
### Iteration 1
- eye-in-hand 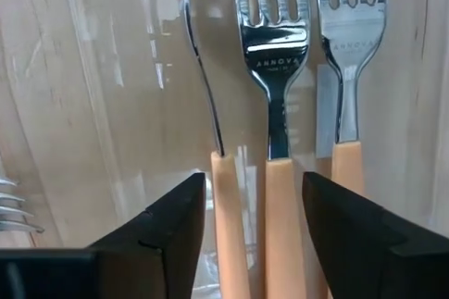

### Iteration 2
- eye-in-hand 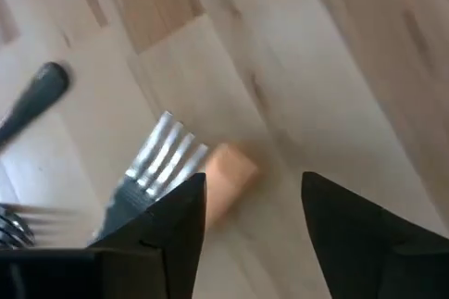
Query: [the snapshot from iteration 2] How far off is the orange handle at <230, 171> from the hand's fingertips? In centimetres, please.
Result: 1.6 cm in a straight line.
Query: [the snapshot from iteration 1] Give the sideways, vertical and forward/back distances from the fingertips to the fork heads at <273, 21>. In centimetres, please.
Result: 0.5 cm to the right, 5.7 cm up and 1.5 cm forward from the fingertips.
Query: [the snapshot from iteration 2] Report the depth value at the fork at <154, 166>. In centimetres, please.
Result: The fork at <154, 166> sits about 14.2 cm away.
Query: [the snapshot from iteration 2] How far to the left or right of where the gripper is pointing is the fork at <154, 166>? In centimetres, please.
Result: 4.6 cm to the left or so.
